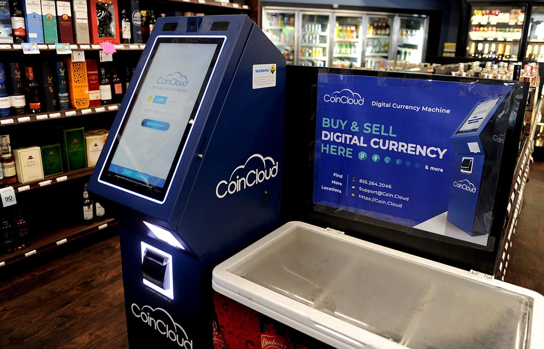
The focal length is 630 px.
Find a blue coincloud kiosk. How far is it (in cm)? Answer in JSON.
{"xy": [192, 168], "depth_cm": 211.6}
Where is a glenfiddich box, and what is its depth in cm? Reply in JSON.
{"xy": [93, 83], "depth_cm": 408.6}
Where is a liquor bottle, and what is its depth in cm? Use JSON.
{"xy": [17, 90], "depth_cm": 364.0}
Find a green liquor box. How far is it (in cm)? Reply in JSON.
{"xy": [74, 148], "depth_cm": 403.9}
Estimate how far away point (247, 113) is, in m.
2.275
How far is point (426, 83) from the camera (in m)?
2.161
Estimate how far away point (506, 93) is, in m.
2.043
